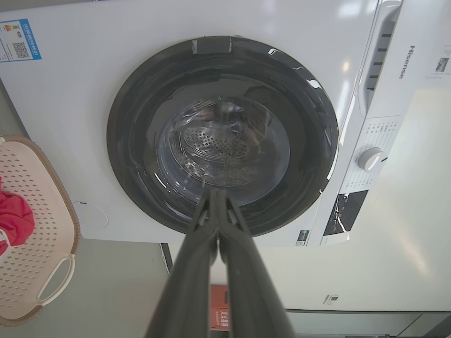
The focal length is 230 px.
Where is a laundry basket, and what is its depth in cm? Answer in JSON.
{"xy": [8, 302], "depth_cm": 42.0}
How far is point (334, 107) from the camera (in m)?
0.50
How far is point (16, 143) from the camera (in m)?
0.40
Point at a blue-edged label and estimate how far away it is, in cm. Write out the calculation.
Location: (8, 38)
Opposite edges: (6, 21), (11, 61)
Size in pixels = √((11 - 6)² + (61 - 21)²) = 40 px
Physical size ≈ 7.6 cm
Depth = focal length × physical size / size in pixels = 230 × 7.6 / 40 = 43.7 cm
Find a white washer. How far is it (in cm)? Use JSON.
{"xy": [77, 46], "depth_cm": 45.2}
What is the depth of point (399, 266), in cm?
113.9
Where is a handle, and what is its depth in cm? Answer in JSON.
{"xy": [42, 302], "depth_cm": 43.8}
